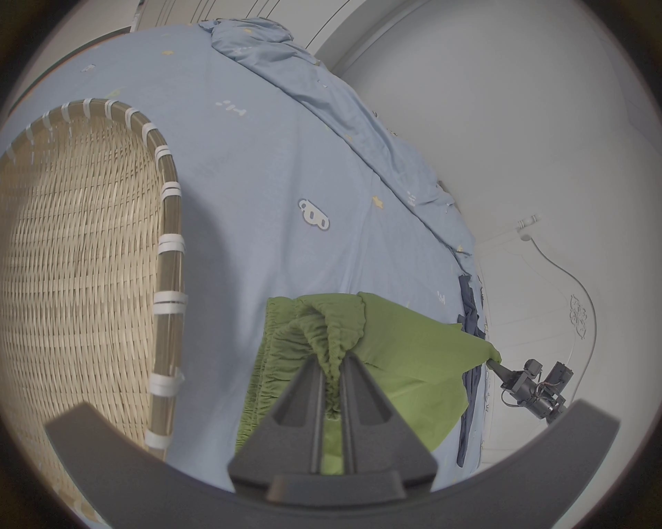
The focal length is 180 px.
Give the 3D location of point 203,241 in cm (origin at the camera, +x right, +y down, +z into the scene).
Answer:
(-11.3, -2.1, 13.7)

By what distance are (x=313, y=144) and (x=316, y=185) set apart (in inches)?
4.34

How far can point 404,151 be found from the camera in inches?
20.39

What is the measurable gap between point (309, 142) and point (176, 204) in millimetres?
290

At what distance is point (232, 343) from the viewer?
128 millimetres

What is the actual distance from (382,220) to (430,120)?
1.280 metres

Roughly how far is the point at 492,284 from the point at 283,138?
129.6 centimetres

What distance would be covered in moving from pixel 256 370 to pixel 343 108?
1.822ft

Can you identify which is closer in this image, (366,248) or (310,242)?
(310,242)

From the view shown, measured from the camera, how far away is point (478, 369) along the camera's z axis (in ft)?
1.672

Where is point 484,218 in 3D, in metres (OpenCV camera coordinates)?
(1.234, -0.368, 1.123)

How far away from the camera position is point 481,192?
1221 mm

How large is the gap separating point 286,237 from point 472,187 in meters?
1.770

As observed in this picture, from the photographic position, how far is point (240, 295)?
0.476 ft

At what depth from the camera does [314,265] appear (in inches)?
8.11

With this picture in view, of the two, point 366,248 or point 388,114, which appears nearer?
point 366,248

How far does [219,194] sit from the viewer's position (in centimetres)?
15.8

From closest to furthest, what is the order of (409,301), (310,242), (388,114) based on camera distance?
(310,242)
(409,301)
(388,114)

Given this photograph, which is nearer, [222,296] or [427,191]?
[222,296]

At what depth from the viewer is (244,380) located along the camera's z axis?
0.403ft

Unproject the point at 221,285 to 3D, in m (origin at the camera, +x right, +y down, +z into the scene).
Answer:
(-0.093, 0.018, 0.137)

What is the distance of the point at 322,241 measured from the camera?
0.740 ft

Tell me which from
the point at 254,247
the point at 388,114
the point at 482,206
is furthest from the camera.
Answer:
the point at 482,206
